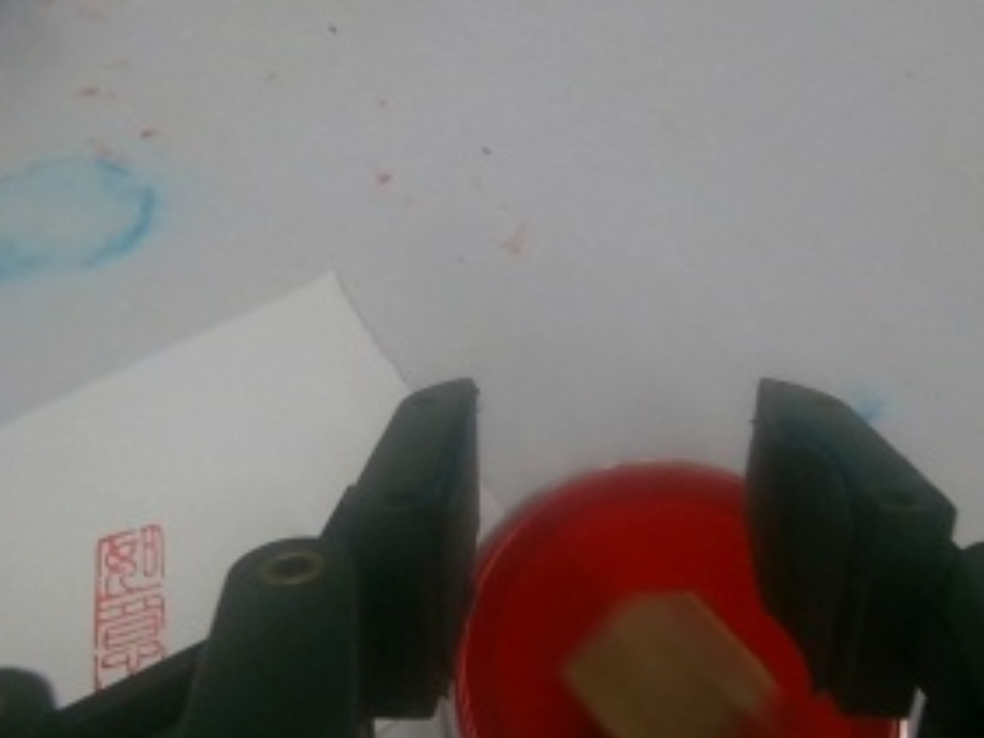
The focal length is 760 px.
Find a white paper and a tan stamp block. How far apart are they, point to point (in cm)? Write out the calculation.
White paper: at (78, 508), depth: about 15.6 cm
Tan stamp block: at (674, 690), depth: about 11.9 cm
Difference across the image: about 11.9 cm
Depth difference = 15.6 - 11.9 = 3.7 cm
Distance = sqrt(difference across the image^2 + depth difference^2) = sqrt(11.9^2 + 3.7^2) = 12.5 cm
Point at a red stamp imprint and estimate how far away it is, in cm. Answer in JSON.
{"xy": [131, 606], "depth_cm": 14.5}
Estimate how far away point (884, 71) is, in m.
0.243
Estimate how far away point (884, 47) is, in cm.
25.0
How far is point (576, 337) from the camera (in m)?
0.183
